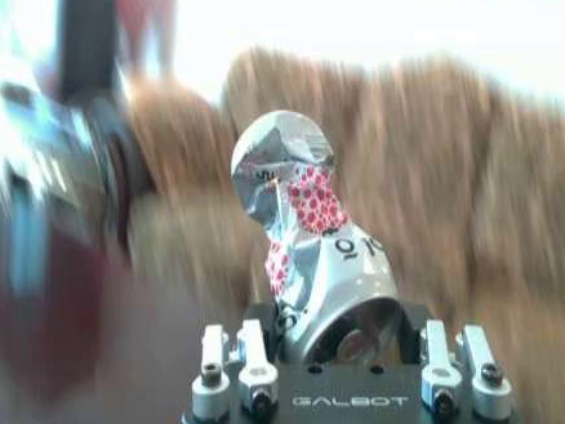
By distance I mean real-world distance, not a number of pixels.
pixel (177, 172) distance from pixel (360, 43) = 0.77 m
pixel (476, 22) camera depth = 1.35 m
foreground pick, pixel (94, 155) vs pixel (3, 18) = Pixel (94, 155)
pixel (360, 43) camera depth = 1.57 m
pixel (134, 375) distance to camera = 0.57 m
